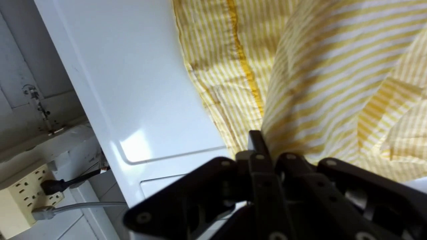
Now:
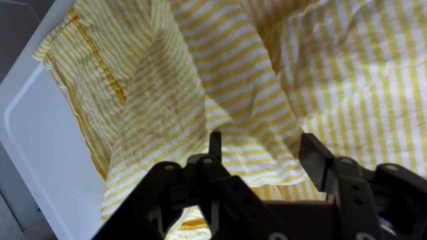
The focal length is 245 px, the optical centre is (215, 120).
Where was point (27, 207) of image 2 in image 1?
[16, 90]
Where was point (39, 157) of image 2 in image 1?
[92, 33]
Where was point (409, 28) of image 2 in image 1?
out of view
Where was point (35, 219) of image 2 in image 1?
[24, 103]
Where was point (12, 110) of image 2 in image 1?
out of view
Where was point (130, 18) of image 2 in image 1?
out of view
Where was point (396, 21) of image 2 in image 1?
out of view
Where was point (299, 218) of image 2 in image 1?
on the gripper
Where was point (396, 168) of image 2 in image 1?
on the gripper
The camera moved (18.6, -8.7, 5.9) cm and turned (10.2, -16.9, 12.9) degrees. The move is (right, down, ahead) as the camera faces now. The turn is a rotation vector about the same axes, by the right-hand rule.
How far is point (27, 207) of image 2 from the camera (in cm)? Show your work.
Same point in image 1: (16, 90)
Lens distortion: small
With the camera's turn undone = (16, 90) rotated by (-10.2, 16.9, -12.9) degrees = (117, 166)
Disparity in x = 117 − 27 = 90 px
Pixels from centre = 117 − 215 = -98 px
Depth = (focal length × move right − pixels from centre × move ahead) ÷ disparity = (245 × 18.6 − (-98) × 5.9) ÷ 90 = (4557 − (-578.2)) ÷ 90 = 5135.2 ÷ 90 = 57.1 cm
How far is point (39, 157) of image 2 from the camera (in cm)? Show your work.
Same point in image 1: (92, 33)
Lens distortion: small
With the camera's turn undone = (92, 33) rotated by (-10.2, 16.9, -12.9) degrees = (166, 103)
Disparity in x = 166 − 39 = 127 px
Pixels from centre = 166 − 215 = -49 px
Depth = (focal length × move right − pixels from centre × move ahead) ÷ disparity = (245 × 18.6 − (-49) × 5.9) ÷ 127 = (4557 − (-289.1)) ÷ 127 = 4846.1 ÷ 127 = 38.2 cm
